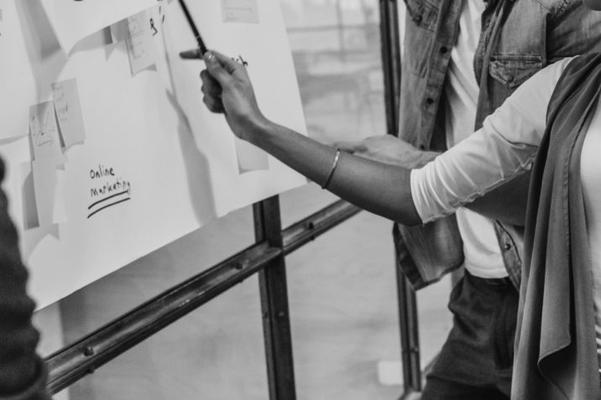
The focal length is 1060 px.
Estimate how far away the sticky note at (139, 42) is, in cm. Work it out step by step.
Opposite edges: (138, 12), (149, 70)
Physical size ≈ 8.5 cm
Size in pixels = √((149 − 138)² + (70 − 12)²) = 59 px
Distance = focal length × physical size ÷ size in pixels = 1060 × 8.5 ÷ 59 = 152.7 cm
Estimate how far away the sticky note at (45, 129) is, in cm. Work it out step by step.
Opposite edges: (44, 101), (54, 166)
Physical size ≈ 8.1 cm
Size in pixels = √((54 − 44)² + (166 − 101)²) = 66 px
Distance = focal length × physical size ÷ size in pixels = 1060 × 8.1 ÷ 66 = 130.1 cm
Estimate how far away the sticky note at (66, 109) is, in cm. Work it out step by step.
Opposite edges: (62, 80), (74, 146)
Physical size ≈ 8.6 cm
Size in pixels = √((74 − 62)² + (146 − 80)²) = 67 px
Distance = focal length × physical size ÷ size in pixels = 1060 × 8.6 ÷ 67 = 136.1 cm
